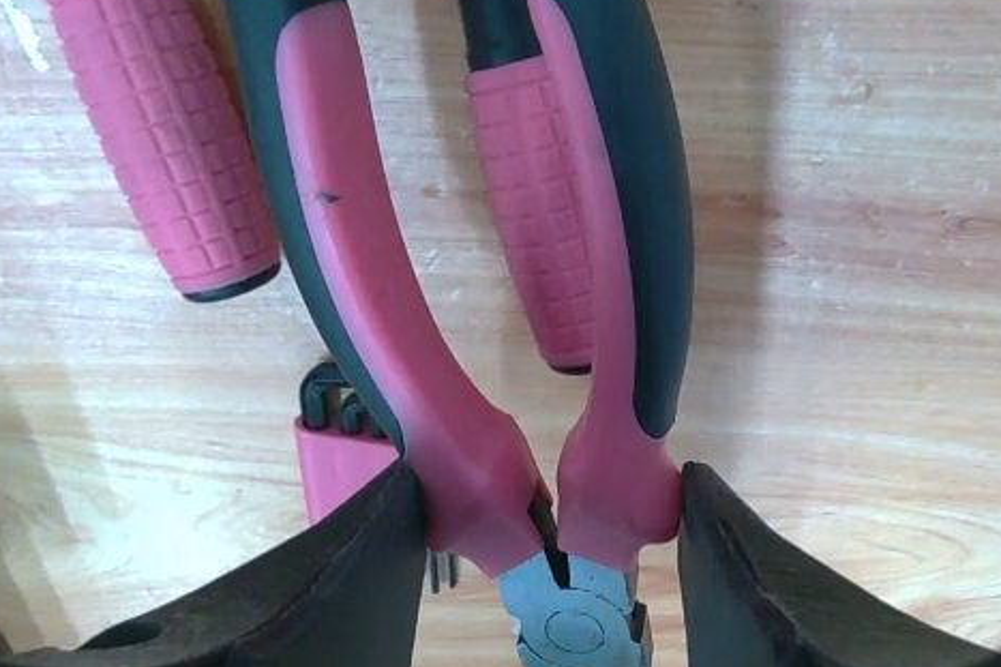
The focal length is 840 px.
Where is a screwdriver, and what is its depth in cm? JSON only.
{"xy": [151, 84], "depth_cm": 13.2}
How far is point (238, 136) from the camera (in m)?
0.14
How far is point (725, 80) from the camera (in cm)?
14.7
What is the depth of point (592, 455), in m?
0.13
